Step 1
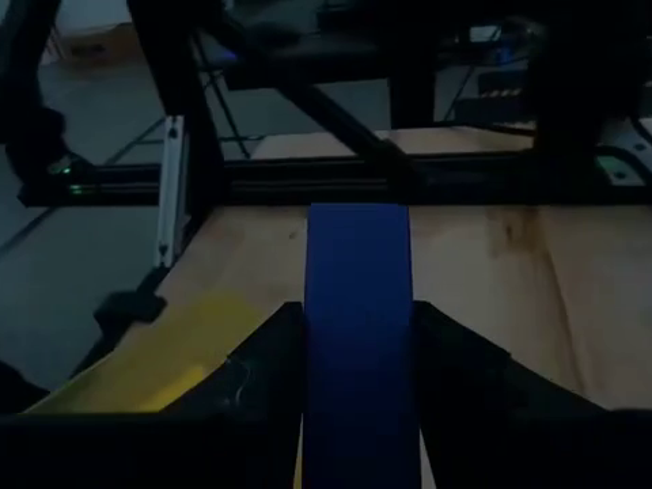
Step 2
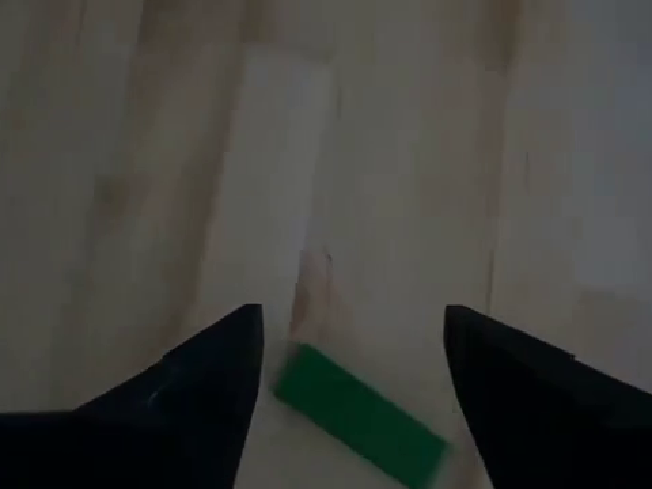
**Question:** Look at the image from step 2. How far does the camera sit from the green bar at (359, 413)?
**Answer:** 0.182 meters.

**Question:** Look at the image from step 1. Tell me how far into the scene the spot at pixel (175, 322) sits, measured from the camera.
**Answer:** 0.272 meters.

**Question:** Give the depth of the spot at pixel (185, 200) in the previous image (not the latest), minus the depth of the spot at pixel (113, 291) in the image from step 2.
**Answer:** 0.267 meters.

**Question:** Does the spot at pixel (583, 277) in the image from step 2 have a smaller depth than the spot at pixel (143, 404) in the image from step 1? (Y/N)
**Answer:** Y.

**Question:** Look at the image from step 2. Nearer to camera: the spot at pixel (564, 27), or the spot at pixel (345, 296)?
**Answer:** The spot at pixel (345, 296).

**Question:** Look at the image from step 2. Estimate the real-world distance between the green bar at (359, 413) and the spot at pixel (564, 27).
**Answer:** 0.229 meters.

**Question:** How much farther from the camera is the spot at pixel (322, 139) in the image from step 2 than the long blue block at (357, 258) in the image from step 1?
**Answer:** 0.107 meters.

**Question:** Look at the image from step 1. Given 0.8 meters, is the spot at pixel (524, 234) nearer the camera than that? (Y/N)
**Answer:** Y.

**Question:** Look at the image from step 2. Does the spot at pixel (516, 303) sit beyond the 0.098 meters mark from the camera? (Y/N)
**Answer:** Y.

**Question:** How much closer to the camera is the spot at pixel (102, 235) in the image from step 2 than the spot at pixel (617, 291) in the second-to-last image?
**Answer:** 0.142 meters.

